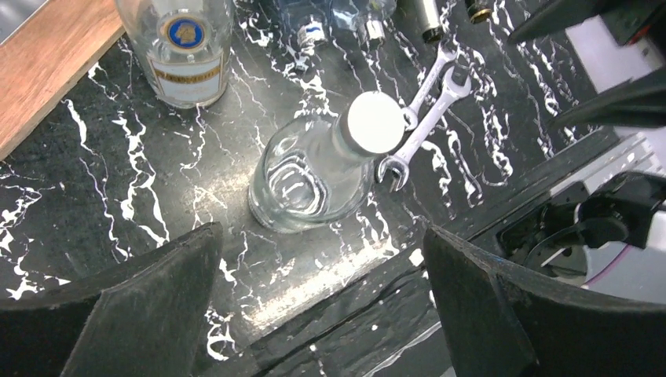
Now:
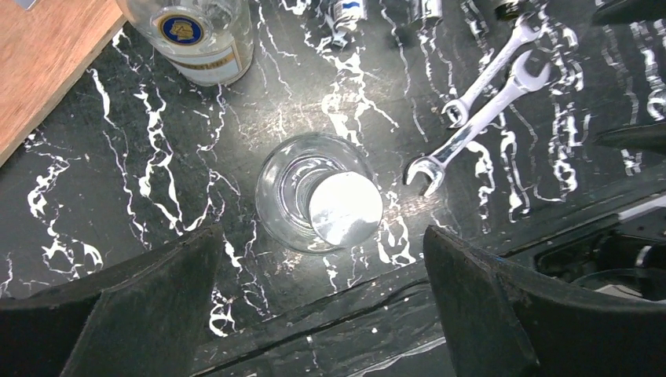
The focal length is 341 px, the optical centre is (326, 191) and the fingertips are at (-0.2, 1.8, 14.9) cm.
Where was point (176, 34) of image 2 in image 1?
[180, 37]
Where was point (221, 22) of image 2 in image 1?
[217, 28]
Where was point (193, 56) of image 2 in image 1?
[187, 64]
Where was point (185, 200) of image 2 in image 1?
[172, 219]
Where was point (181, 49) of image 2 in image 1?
[181, 54]
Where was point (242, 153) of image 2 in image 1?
[225, 168]
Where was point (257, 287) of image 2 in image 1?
[254, 299]
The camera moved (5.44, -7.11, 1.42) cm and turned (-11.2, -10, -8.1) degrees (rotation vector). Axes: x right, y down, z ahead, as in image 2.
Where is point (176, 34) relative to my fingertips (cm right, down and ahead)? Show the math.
Same point in image 1: (180, 37)
Lens distortion: small
Corrected for the turn = (180, 37) rotated by (11.2, 10, 8.1) degrees = (262, -57)
Disparity in y = -57 - 34 = -91 px
Pixels from centre = -57 - 191 = -248 px
Depth = (focal length · move down - pixels from centre · move ahead) / disparity = (341 · (-7.11) - (-248) · 1.42) / (-91) = (-2424.51 - (-352.16)) / (-91) = -2072.35 / (-91) = 22.8 cm
Right of the camera ≈ -10.1 cm
Down from the camera ≈ -10.6 cm
Offset = (right, down, depth) - fingertips = (-10.1, -10.6, 22.8) - (-0.2, 1.8, 14.9) = (-9.9, -12.4, 7.9) cm
Would the fingertips close on that exact spot? no
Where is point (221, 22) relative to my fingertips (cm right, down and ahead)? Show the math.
Same point in image 1: (217, 28)
Lens distortion: small
Corrected for the turn = (217, 28) rotated by (11.2, 10, 8.1) degrees = (301, -67)
Disparity in y = -67 - 22 = -89 px
Pixels from centre = -67 - 191 = -258 px
Depth = (focal length · move down - pixels from centre · move ahead) / disparity = (341 · (-7.11) - (-258) · 1.42) / (-89) = (-2424.51 - (-366.36)) / (-89) = -2058.15 / (-89) = 23.1 cm
Right of the camera ≈ -7.2 cm
Down from the camera ≈ -11.7 cm
Offset = (right, down, depth) - fingertips = (-7.2, -11.7, 23.1) - (-0.2, 1.8, 14.9) = (-7.0, -13.5, 8.2) cm
Would the fingertips close on that exact spot? no
